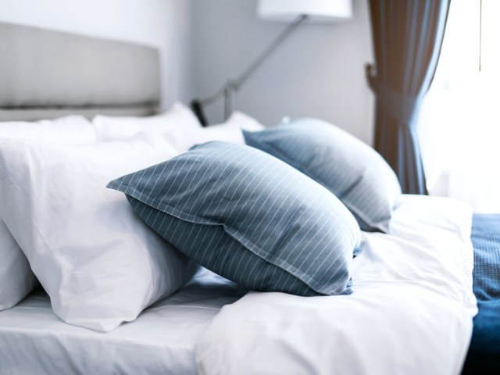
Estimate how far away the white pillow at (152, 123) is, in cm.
195.6
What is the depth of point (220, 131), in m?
1.86
